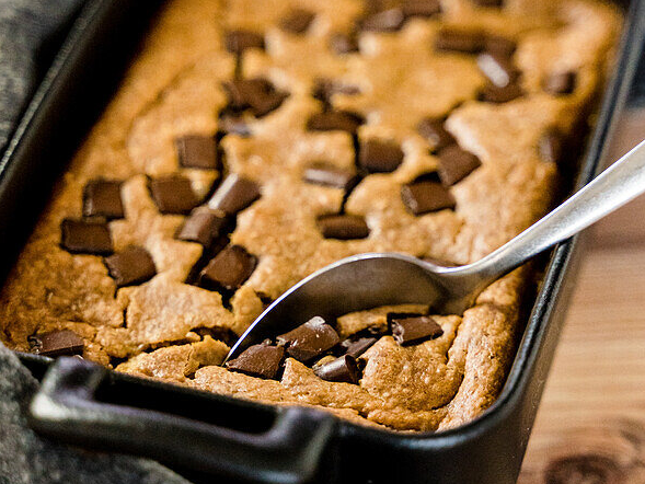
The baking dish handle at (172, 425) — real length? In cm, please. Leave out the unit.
5.8
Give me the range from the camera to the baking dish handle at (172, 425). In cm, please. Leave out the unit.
38.7
